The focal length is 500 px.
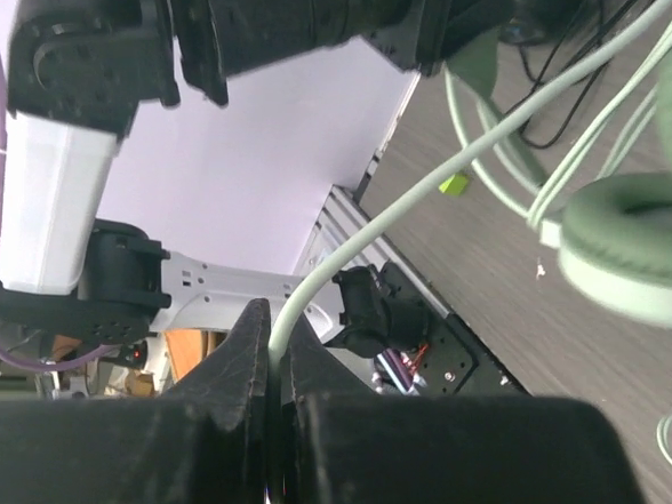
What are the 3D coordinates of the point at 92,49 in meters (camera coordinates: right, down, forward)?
(-0.107, -0.089, 0.206)

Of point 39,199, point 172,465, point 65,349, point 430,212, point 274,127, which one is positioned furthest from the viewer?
point 274,127

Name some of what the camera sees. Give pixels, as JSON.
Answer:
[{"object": "white cable", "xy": [401, 199]}]

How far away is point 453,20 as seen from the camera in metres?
0.28

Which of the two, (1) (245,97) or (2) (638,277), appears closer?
(2) (638,277)

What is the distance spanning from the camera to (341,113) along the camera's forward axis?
78.6 centimetres

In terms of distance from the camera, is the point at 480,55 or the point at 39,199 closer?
the point at 39,199

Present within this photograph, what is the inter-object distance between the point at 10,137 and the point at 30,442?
271 mm

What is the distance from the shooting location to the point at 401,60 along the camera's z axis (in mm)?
276

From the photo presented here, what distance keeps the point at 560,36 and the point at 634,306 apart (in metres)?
0.37

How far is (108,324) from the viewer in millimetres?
380

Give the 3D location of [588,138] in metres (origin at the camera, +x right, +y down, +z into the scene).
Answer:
(0.123, -0.055, 0.255)

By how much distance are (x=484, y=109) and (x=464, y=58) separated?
34mm

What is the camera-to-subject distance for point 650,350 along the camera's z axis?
1.375 feet

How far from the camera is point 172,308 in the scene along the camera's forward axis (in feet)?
1.38

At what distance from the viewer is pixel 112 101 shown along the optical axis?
0.746 feet

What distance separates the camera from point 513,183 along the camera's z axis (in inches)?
21.70

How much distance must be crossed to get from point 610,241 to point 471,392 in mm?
349
